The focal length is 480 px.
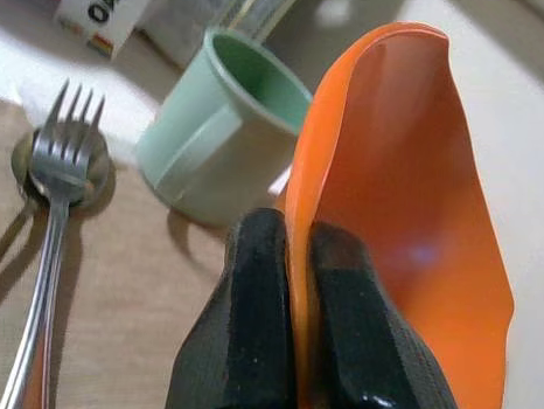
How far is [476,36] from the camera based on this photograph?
336 mm

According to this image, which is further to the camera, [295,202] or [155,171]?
[155,171]

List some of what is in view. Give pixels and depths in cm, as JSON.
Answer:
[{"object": "steel fork", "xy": [50, 265], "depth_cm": 18.3}, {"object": "pale green mug", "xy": [214, 141], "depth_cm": 21.0}]

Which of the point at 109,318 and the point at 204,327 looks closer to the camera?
the point at 204,327

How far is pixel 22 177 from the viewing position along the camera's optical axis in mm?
201

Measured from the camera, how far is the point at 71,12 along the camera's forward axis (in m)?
0.303

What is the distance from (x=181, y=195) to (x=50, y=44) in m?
0.140

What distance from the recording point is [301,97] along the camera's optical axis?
0.287 meters

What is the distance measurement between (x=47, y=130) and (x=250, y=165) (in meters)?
0.099

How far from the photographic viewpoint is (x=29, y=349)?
15.6cm

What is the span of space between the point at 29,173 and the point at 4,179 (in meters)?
0.010

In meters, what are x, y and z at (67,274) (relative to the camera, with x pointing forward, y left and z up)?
(0.187, 0.082, -0.028)

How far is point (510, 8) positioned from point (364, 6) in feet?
0.425

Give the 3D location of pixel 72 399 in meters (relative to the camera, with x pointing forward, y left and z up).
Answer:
(0.157, 0.067, -0.066)

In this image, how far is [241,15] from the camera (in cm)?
35.9

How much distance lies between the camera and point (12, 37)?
0.270 m

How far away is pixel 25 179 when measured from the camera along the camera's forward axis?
0.660 ft

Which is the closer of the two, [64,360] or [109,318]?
[64,360]
